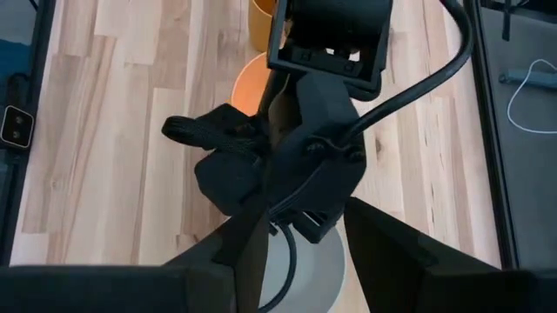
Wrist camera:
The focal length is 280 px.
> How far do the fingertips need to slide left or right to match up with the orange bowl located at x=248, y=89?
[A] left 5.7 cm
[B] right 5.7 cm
A
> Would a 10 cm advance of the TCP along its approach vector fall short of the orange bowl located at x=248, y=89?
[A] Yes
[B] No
A
